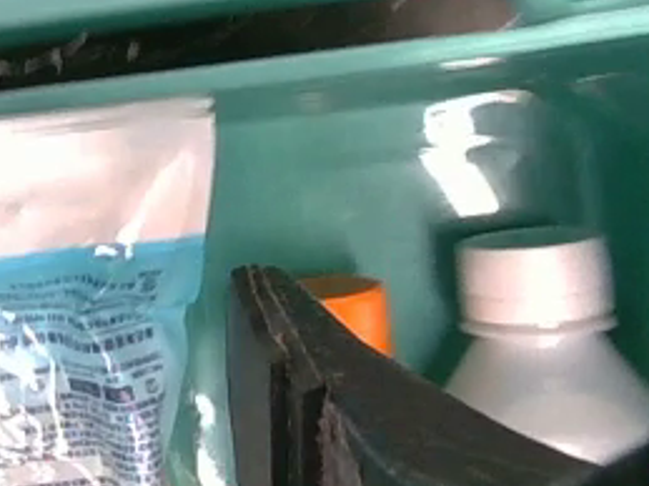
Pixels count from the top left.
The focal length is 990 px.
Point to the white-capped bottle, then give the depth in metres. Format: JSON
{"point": [534, 314], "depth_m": 0.210}

